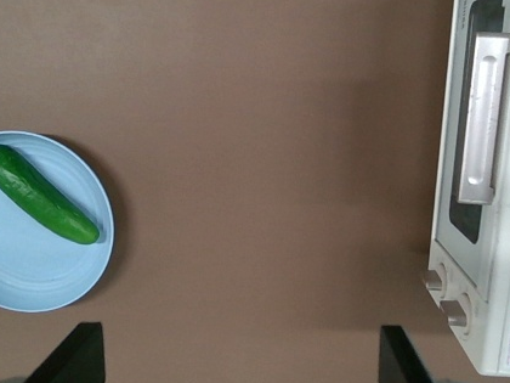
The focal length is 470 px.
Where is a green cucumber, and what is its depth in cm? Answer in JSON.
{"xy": [9, 169], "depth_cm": 53.8}
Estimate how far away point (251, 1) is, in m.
0.536
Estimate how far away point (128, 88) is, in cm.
55.7
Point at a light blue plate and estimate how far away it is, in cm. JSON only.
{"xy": [9, 260], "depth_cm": 58.9}
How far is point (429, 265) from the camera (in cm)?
54.4
